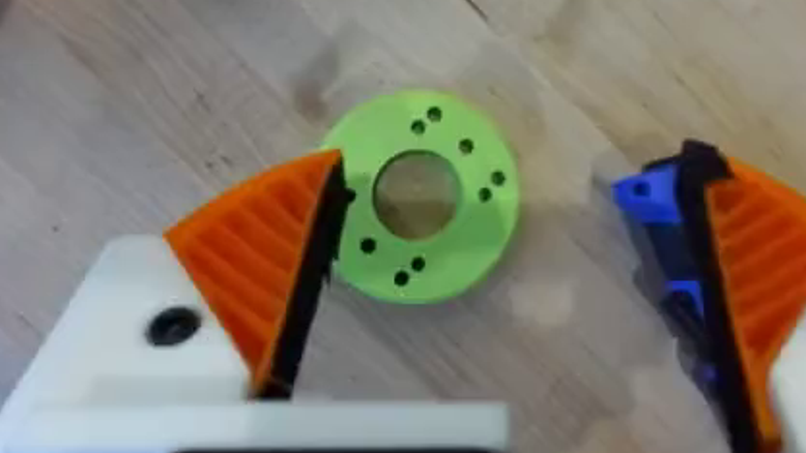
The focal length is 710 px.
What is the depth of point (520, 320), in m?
0.315
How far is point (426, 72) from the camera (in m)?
0.316
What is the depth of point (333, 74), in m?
0.307
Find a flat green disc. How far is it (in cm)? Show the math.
Pixel: (420, 196)
Edges: (416, 92), (432, 300)
Span in the image = sqrt((432 - 416)**2 + (300 - 92)**2) = 209 px
Real span ~ 8.6 cm
Depth = focal length * real span / span in the image = 710 * 8.6 / 209 = 29.2 cm
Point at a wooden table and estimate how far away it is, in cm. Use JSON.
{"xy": [64, 55], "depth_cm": 28.5}
